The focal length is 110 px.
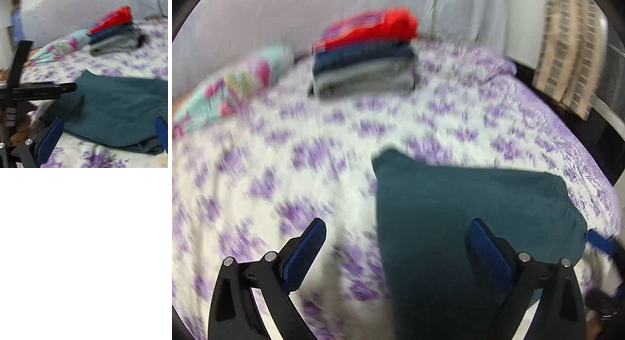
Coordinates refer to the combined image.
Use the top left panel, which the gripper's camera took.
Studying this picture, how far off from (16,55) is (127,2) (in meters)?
0.824

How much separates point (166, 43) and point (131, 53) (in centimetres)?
21.3

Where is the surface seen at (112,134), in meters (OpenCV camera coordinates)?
(0.037, 0.072, 0.145)

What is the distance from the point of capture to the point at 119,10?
46.0 cm

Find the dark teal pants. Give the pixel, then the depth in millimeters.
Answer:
(120,104), 180 millimeters

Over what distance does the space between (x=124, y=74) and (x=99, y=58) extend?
230 millimetres

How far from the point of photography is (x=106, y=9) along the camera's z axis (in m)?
0.766

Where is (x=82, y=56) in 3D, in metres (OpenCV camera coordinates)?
(-0.012, -0.156, 0.636)

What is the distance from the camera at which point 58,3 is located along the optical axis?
90.7 cm

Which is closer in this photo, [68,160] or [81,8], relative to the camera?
[68,160]

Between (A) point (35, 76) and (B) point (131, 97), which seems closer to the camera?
(B) point (131, 97)

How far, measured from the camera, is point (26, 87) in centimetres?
17.8

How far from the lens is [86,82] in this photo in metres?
0.271

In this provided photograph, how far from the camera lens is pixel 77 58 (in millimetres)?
641

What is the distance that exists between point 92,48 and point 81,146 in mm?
488

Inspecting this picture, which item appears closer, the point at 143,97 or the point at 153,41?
the point at 143,97

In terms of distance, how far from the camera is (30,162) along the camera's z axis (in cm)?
5.0

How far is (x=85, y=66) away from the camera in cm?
46.2
